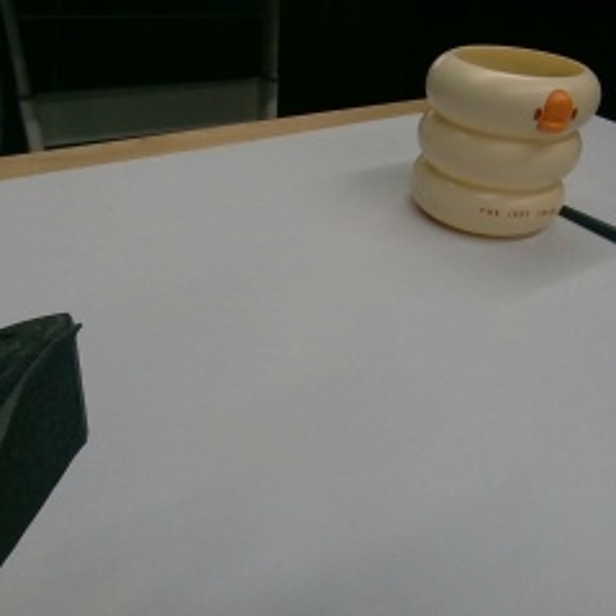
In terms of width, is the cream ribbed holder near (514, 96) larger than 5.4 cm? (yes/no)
Yes
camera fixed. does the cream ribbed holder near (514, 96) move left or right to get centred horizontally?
Left
